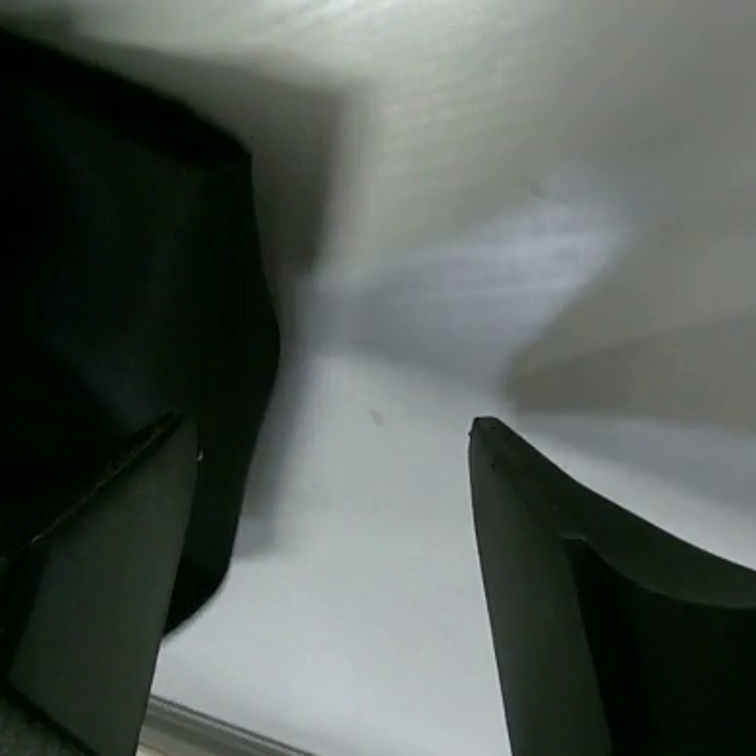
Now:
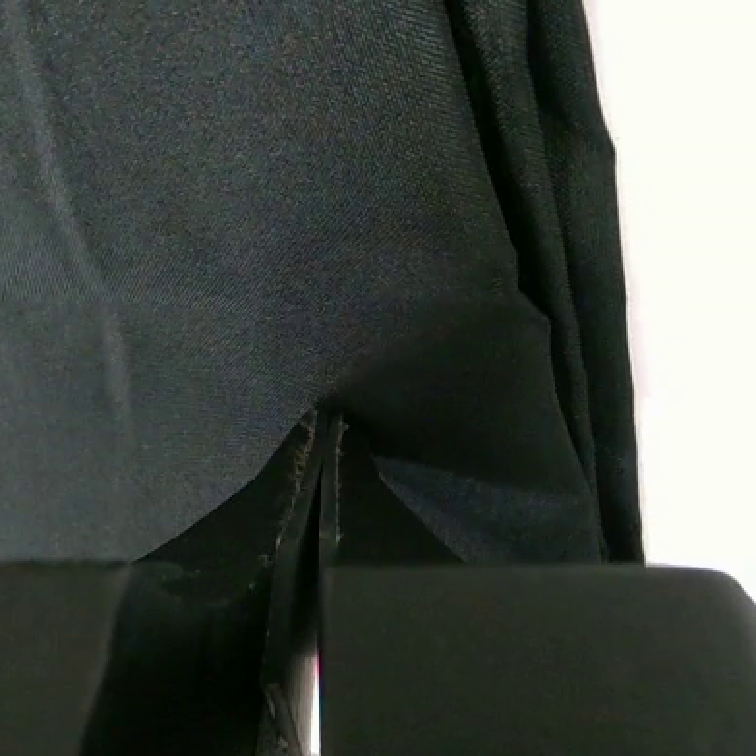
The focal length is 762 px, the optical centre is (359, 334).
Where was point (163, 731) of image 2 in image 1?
on the gripper
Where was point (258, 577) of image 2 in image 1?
on the gripper
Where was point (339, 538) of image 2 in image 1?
on the gripper
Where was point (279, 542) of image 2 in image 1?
on the gripper
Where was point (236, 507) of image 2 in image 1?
on the gripper
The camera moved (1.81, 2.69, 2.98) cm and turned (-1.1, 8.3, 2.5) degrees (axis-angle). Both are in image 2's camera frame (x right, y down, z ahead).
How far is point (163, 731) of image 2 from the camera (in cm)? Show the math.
Same point in image 1: it moves with the camera, so can't triangulate
Depth by eye ~ 4.2 cm
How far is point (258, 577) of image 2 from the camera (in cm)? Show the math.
Same point in image 1: it moves with the camera, so can't triangulate
Depth by eye ~ 7.3 cm
